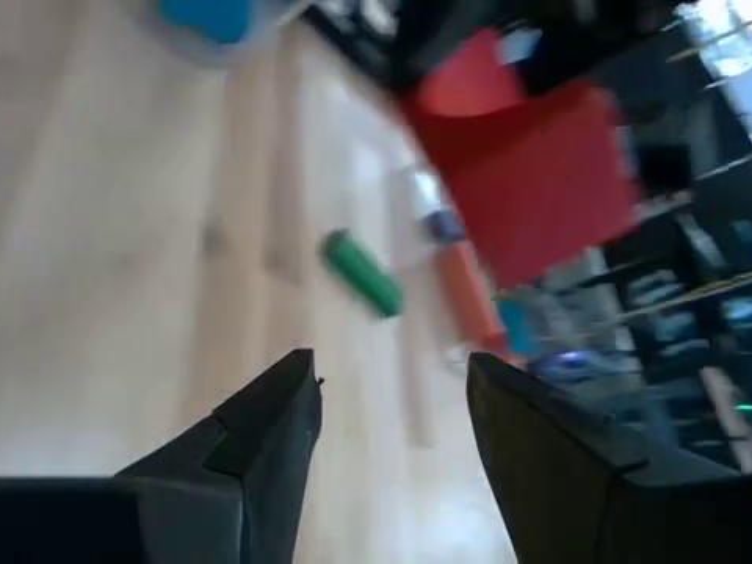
**Question:** In gripper-forward terms, how far away is the green cylinder from the tips (centimetres)? Roughly is fine. Reply in plain English.
**Answer:** Estimated 24 cm.

**Question:** With a tolerance of 3 cm, is the gripper pointed at the green cylinder? (Y/N)
**Answer:** N

